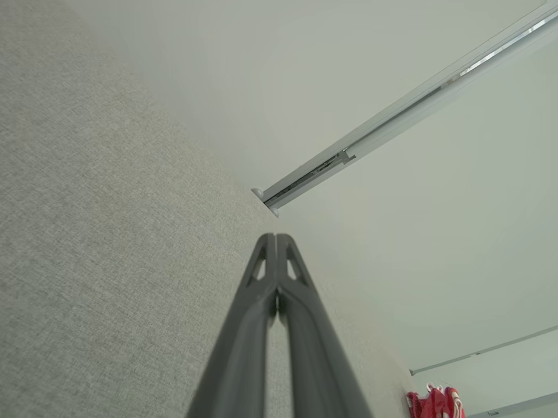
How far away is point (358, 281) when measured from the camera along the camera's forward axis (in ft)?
3.12

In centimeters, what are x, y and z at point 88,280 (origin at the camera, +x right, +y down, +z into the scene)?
(-11.4, 4.3, 16.8)

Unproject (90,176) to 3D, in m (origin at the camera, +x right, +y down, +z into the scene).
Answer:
(-0.138, -0.024, 0.208)

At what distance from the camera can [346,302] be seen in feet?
1.64

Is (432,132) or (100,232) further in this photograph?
(432,132)

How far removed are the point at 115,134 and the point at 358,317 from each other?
469 mm

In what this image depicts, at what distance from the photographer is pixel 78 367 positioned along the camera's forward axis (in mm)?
141

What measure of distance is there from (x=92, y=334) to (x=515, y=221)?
3.281 feet

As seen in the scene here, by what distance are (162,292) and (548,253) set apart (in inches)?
43.82

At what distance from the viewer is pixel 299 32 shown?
59.1 centimetres

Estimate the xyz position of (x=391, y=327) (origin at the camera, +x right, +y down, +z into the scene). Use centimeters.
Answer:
(43.5, 45.8, 106.4)

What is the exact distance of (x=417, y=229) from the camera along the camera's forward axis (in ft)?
2.69

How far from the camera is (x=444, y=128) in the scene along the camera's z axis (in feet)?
2.19

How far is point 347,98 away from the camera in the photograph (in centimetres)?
65.7

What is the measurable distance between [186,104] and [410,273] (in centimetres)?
82.8

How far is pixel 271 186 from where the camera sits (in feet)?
2.60

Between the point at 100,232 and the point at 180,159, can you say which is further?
the point at 180,159

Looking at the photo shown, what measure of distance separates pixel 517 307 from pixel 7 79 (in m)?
1.37

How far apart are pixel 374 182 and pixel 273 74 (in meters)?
0.37

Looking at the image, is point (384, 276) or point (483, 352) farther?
point (483, 352)

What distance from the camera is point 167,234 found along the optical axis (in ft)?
0.78

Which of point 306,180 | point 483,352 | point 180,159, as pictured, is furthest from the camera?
point 483,352

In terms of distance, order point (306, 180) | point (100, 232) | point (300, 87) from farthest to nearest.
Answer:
point (306, 180) > point (300, 87) > point (100, 232)
